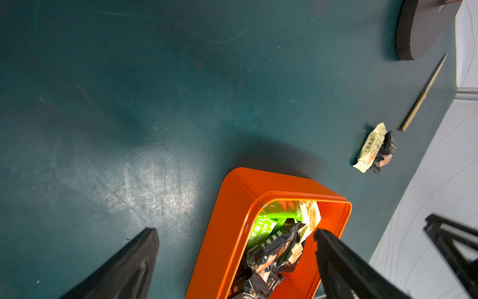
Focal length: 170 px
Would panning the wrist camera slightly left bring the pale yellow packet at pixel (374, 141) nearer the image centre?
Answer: no
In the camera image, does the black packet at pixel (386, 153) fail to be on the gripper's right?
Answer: no
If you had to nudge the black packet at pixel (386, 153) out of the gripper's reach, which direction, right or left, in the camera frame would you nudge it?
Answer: right
